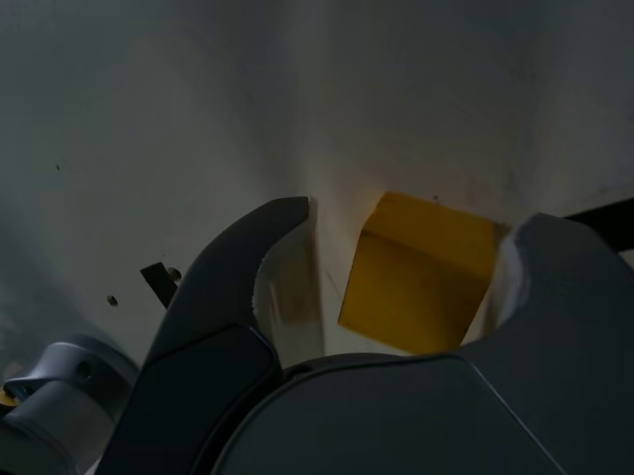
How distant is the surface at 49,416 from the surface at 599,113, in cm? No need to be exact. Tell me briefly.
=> Somewhere around 33 cm.
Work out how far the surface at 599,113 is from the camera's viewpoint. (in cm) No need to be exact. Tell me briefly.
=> The camera is 12 cm from the surface at 599,113.
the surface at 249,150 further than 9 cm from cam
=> Yes.
